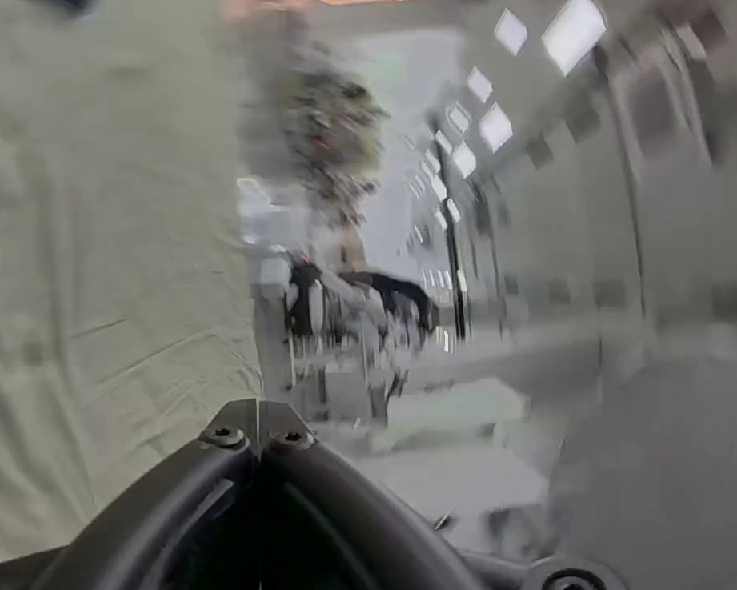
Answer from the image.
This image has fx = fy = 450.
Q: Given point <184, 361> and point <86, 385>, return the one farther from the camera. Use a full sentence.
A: Of point <184, 361> and point <86, 385>, the one farther from the camera is point <184, 361>.
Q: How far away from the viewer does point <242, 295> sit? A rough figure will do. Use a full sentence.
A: The z-distance from the camera to point <242, 295> is 43 inches.
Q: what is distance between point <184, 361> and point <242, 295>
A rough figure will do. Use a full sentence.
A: The distance separating point <184, 361> and point <242, 295> is roughly 16 inches.
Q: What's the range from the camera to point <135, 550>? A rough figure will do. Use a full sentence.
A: Seen from the camera, point <135, 550> lies at a depth of 2 inches.
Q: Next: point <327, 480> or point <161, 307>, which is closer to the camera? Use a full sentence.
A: Of point <327, 480> and point <161, 307>, the shallower in depth is point <327, 480>.
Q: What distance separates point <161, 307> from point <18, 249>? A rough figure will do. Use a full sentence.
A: Point <18, 249> lies at a distance from point <161, 307> of about 12 inches.
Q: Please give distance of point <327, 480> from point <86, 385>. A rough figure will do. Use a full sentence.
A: The 3D distance between point <327, 480> and point <86, 385> comes to 17 inches.
